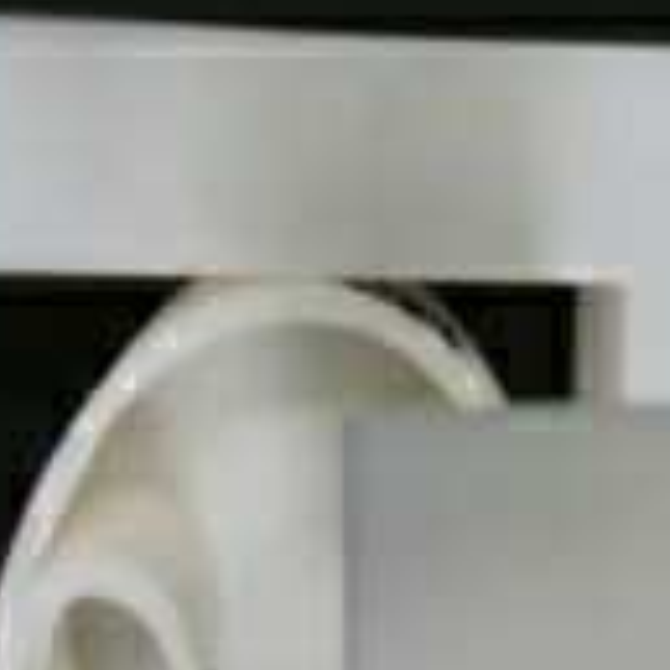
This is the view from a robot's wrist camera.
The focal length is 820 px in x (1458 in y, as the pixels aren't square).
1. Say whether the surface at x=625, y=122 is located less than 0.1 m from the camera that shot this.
no
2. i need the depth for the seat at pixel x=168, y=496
about 0.149 m
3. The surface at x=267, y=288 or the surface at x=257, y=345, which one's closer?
the surface at x=267, y=288
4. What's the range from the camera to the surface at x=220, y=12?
about 0.147 m
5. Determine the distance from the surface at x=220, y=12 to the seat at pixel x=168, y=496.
about 0.049 m
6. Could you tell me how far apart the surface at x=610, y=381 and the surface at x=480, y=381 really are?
about 0.022 m
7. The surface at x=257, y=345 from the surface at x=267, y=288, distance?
about 0.023 m
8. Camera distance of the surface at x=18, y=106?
about 0.120 m
